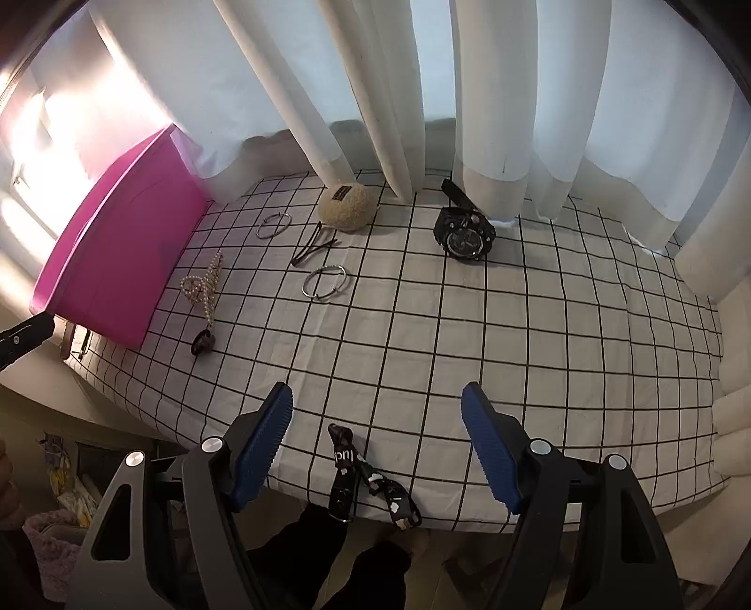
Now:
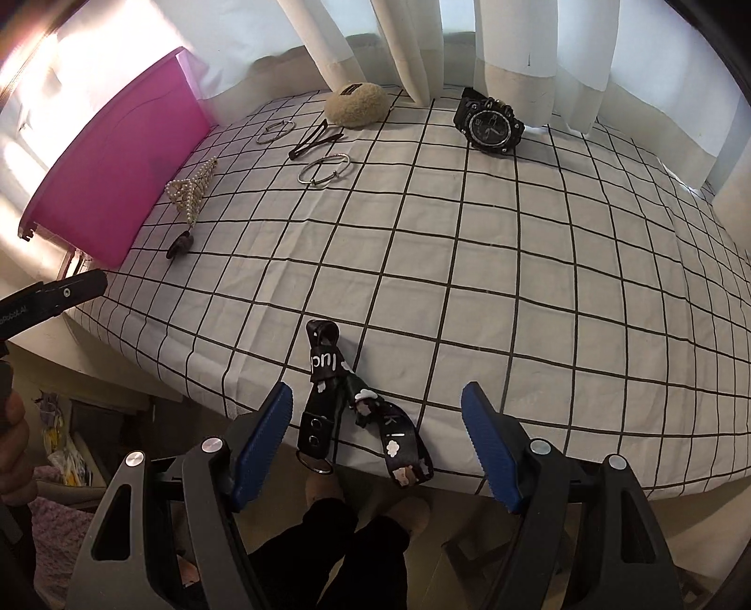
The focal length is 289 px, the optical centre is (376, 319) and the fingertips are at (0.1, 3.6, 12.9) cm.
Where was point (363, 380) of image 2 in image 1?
[372, 465]
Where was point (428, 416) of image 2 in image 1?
[417, 485]
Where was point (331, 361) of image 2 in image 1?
[349, 455]
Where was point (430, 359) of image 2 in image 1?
[416, 448]
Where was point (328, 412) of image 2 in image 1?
[349, 486]
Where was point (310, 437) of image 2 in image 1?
[337, 501]
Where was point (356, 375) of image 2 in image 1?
[367, 463]
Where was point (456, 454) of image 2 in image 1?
[438, 507]
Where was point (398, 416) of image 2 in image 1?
[396, 487]
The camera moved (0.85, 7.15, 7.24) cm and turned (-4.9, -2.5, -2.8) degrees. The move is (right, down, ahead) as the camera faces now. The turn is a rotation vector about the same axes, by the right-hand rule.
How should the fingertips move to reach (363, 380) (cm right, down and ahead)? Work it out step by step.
Same point in image 1: (372, 465)
Lens distortion: too large to triangulate
Estimated depth ≈ 17.4 cm
Right of the camera = (x − centre x) × depth / focal length = (363 − 376) × 17.4 / 289 = -0.8 cm
Down from the camera = (y − centre y) × depth / focal length = (380 − 319) × 17.4 / 289 = 3.7 cm
Offset = (right, down, depth) − fingertips = (-0.8, 3.7, 17.4) − (0.1, 3.6, 12.9) = (-0.9, 0.1, 4.5) cm
Is that point where the fingertips would close? no
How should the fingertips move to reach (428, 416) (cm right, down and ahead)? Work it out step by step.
Same point in image 1: (417, 485)
Lens distortion: too large to triangulate
Estimated depth ≈ 15.9 cm
Right of the camera ≈ 3.0 cm
Down from the camera ≈ 5.6 cm
Offset = (right, down, depth) − fingertips = (3.0, 5.6, 15.9) − (0.1, 3.6, 12.9) = (2.9, 2.0, 3.0) cm
Is that point where the fingertips would close? no
